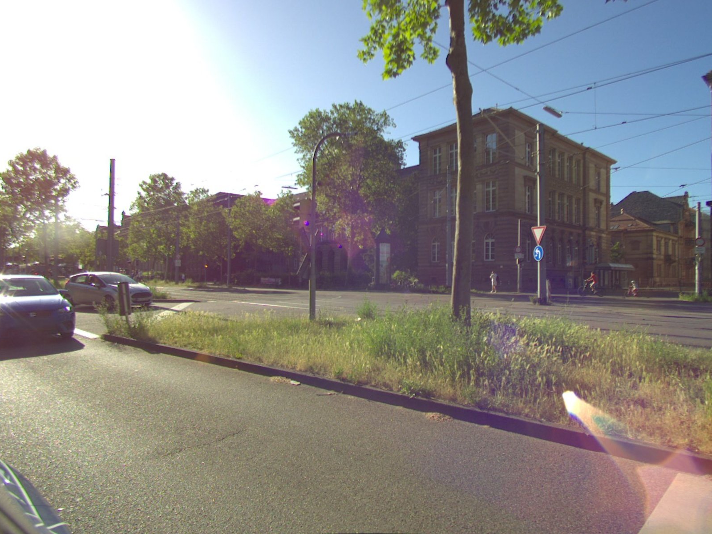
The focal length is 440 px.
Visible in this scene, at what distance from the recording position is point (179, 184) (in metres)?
50.8

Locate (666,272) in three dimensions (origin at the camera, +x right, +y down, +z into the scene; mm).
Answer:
(53741, 957, 74699)

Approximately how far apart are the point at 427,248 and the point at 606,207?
2696 cm

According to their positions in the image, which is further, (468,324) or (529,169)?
(529,169)

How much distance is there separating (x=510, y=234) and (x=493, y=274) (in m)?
4.01

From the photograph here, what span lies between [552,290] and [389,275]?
20.8 m

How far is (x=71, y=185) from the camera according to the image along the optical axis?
40537 millimetres

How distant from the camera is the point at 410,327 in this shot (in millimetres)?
7135

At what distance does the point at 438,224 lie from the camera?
153 feet

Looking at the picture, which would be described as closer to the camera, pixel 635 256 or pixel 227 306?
pixel 227 306

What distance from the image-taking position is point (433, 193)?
4816cm

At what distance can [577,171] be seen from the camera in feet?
171

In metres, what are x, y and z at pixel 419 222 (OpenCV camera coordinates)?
(7.05, -4.74, 48.47)

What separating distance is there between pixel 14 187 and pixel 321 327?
125 ft

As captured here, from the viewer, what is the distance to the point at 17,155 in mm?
37584

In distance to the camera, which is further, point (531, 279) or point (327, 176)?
point (531, 279)

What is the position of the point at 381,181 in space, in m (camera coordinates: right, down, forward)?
(2.34, -7.51, 40.18)

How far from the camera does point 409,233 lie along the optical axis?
5111 cm

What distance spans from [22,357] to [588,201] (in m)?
56.8

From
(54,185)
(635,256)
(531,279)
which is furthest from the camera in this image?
(635,256)

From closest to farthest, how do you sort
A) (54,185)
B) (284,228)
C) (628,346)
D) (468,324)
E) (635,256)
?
(468,324), (628,346), (54,185), (284,228), (635,256)

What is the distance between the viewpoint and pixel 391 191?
1521 inches

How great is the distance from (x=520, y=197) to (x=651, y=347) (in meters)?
38.8
